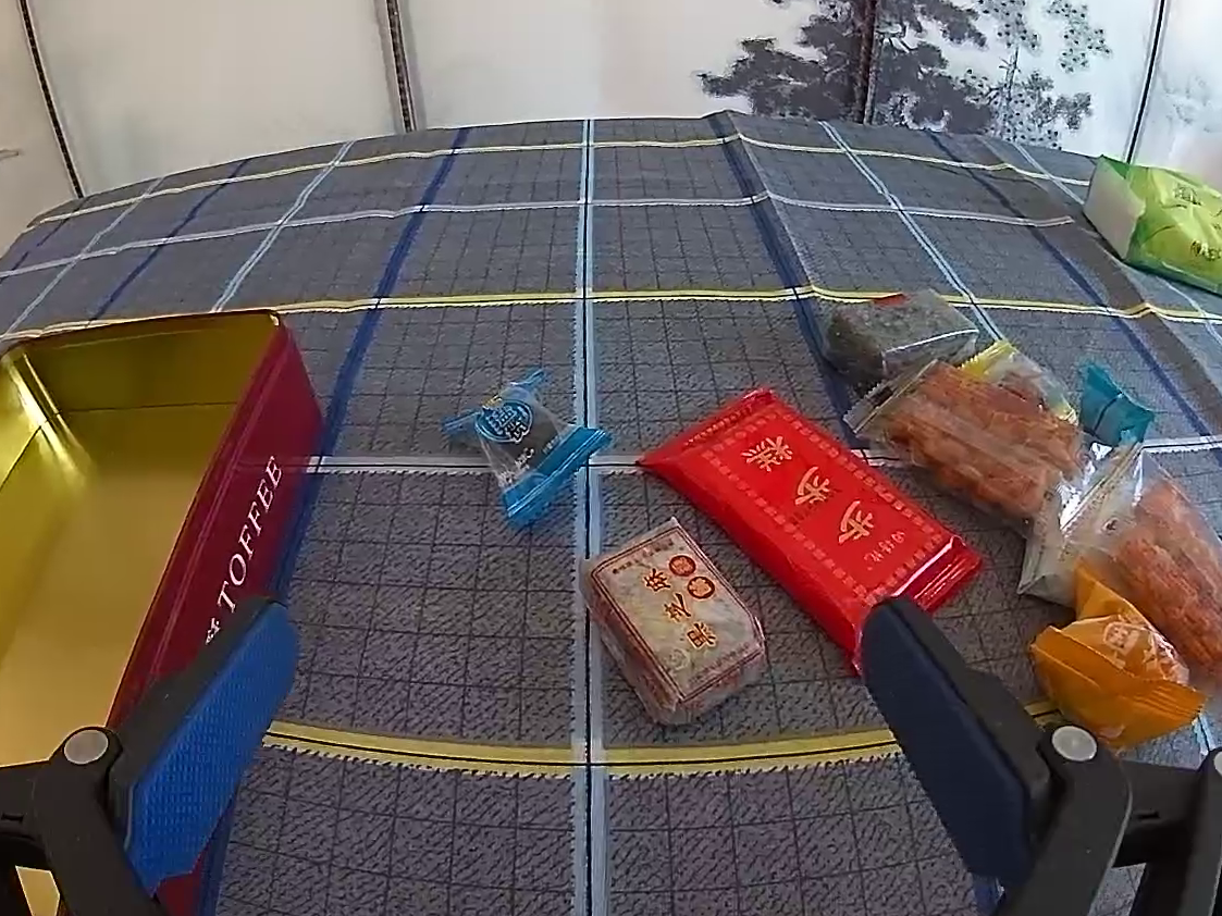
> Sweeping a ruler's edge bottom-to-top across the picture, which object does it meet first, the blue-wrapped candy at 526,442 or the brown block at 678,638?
the brown block
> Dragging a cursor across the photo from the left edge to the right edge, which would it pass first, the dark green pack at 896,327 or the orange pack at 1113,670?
the dark green pack
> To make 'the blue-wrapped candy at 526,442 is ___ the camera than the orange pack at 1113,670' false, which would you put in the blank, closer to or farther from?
closer to
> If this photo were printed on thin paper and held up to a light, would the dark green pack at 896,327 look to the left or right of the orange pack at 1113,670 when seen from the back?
right
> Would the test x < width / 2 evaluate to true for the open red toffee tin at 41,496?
yes
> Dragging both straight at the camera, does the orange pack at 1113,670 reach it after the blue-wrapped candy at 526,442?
no
